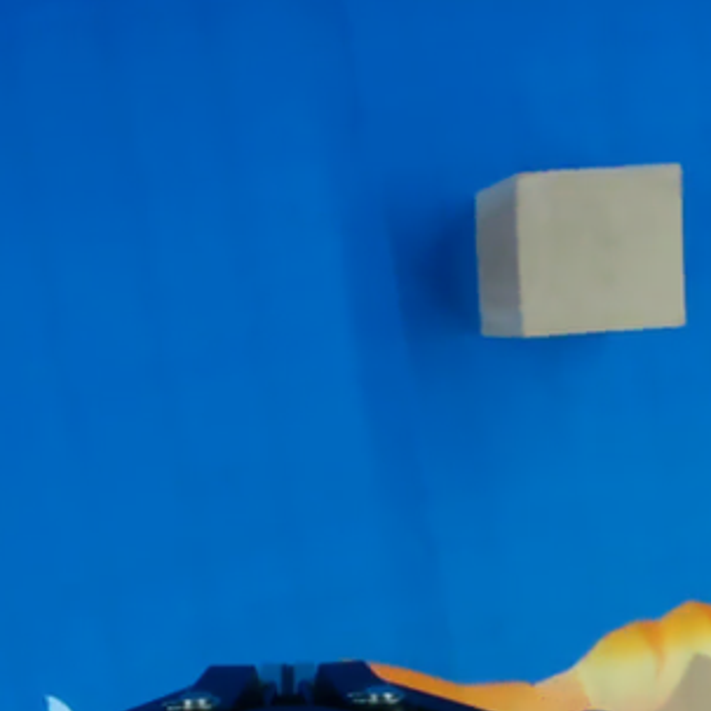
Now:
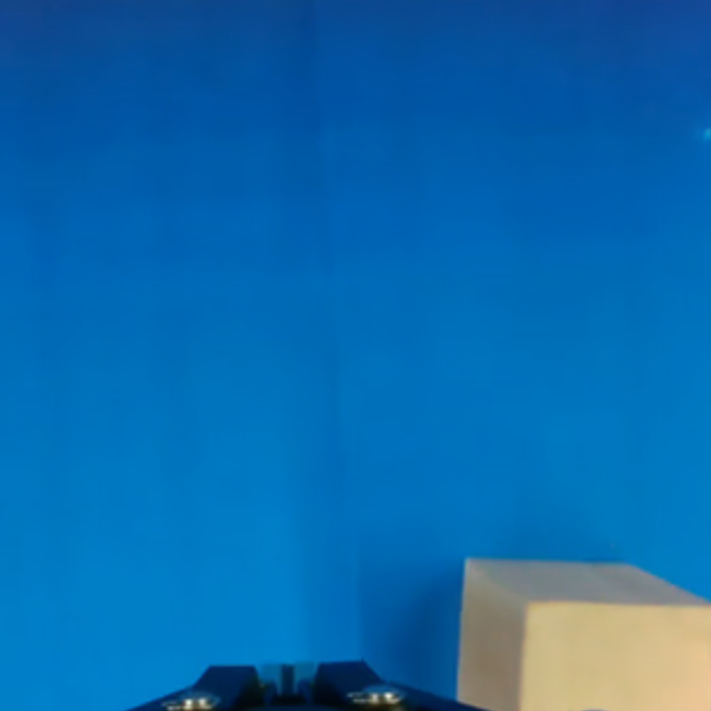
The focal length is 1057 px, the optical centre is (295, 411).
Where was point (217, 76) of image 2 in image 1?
out of view
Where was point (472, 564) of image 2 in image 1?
[480, 195]
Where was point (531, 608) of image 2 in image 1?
[521, 179]
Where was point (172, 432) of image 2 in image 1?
[220, 107]
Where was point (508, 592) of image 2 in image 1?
[504, 182]
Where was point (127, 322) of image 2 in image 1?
[173, 18]
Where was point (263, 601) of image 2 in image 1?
[310, 242]
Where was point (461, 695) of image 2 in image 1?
[482, 304]
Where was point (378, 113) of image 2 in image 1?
out of view
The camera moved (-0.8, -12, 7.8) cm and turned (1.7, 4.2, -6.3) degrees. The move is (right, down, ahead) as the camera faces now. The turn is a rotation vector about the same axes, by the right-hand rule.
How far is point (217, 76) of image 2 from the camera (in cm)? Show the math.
Match in image 1: out of view, so can't triangulate
Estimated depth ≈ 34.2 cm
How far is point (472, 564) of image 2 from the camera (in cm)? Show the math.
Match in image 1: (480, 195)
Lens distortion: small
Without the rotation = (480, 195) rotated by (-1.7, -4.2, 6.3) degrees = (421, 247)
Disparity in y = 247 − 564 = -317 px
Pixels from centre = 247 − 411 = -164 px
Depth = (focal length × move down − pixels from centre × move ahead) / disparity = (1057 × (-12) − (-164) × 7.8) / (-317) = (-12684 − (-1279.2)) / (-317) = -11404.8 / (-317) = 36.0 cm
